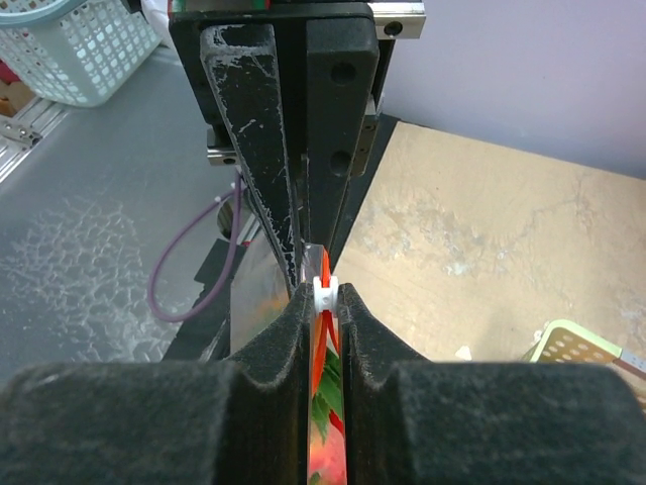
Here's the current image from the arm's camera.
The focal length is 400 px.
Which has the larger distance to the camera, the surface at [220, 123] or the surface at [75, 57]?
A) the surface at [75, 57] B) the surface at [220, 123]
A)
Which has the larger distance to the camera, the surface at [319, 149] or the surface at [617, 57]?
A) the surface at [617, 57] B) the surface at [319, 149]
A)
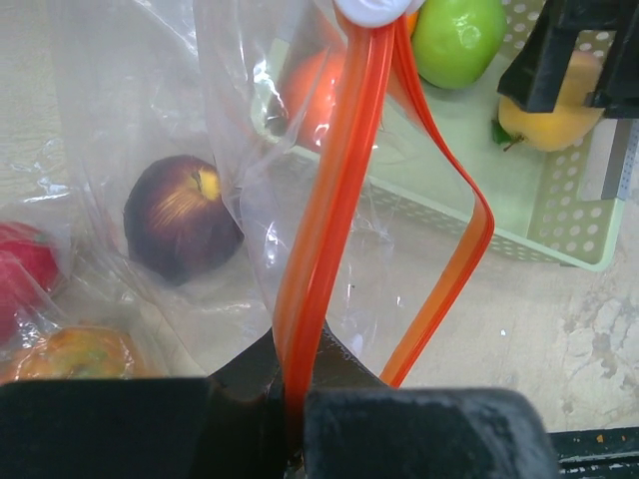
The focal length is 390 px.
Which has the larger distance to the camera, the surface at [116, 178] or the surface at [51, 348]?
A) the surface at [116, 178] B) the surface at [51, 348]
A)
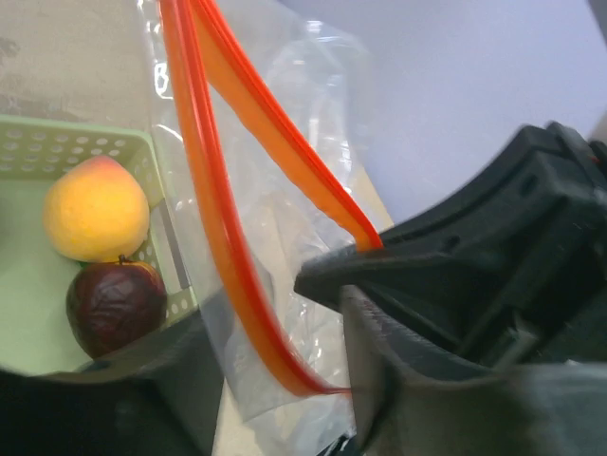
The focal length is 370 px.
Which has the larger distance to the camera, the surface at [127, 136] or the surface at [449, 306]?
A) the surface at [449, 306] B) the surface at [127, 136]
B)
